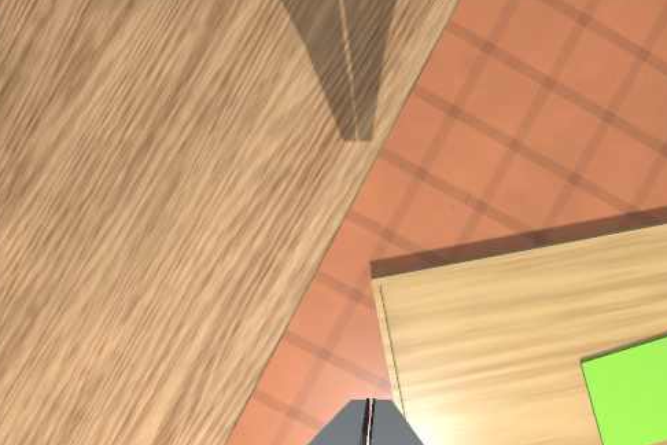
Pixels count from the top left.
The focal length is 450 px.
distance gripper fingertips→the tile at column 642, row 394? I need it in cm.
=> 19.5 cm.
Exercise: find the lateral displacement from the fingertips to the tray at column 604, row 294. I need it in cm.
=> About 13.1 cm right.
What forward advance puts the fingertips level with the tray at column 604, row 294? I need it in cm.
=> The tray at column 604, row 294 is 11.3 cm ahead.
How far do I need to slide sideways to line up with pixel column 117, row 78? I need it in cm.
=> 14.4 cm left or so.
Would you say the end effector should go up or down, in its camera view, to point directly at the tray at column 604, row 294?
=> Up, in the image.
In the gripper's own coordinates, how far up or down is pixel column 117, row 78 from its approach axis? I need it in cm.
=> It's 14.0 cm up.
Along the gripper's pointing direction, would pixel column 117, row 78 lie beyond a 25 cm advance? Return a boolean.
=> False
